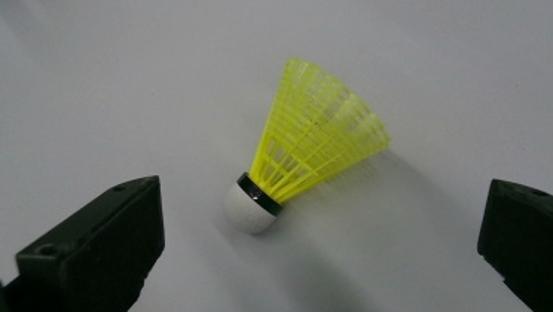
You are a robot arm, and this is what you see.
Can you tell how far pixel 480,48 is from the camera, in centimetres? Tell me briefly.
I'd estimate 20.5 centimeters.
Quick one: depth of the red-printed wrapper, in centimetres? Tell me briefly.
The camera can't see the red-printed wrapper from here.
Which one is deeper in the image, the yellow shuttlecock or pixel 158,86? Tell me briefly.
My answer is pixel 158,86.
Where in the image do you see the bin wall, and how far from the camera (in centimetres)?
No bin wall in view, so I can't say.
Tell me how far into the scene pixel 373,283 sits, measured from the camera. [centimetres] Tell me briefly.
Approximately 14.8 centimeters.
